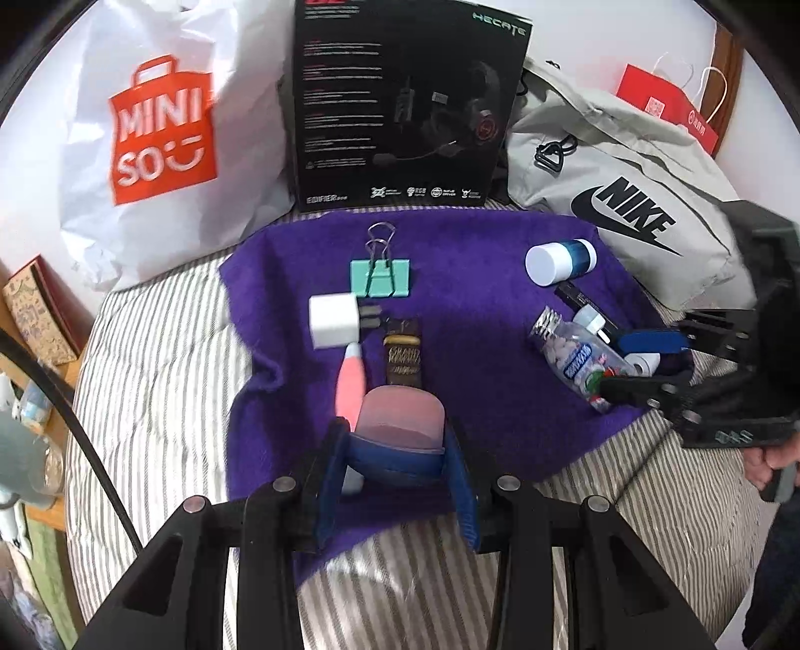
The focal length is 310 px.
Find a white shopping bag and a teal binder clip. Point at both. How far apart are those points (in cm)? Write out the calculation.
White shopping bag: pixel (173, 152), depth ≈ 13.1 cm
Teal binder clip: pixel (379, 276), depth ≈ 21.5 cm
Difference in the image plane ≈ 15.5 cm
Depth difference = 21.5 − 13.1 = 8.4 cm
Straight-line distance = √(difference in the image plane² + depth difference²) = √(15.5² + 8.4²) = 17.6 cm
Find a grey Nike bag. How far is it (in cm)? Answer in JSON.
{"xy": [640, 197], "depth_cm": 22.2}
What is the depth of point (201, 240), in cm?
21.0
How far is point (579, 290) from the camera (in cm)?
24.0
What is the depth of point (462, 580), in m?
0.13
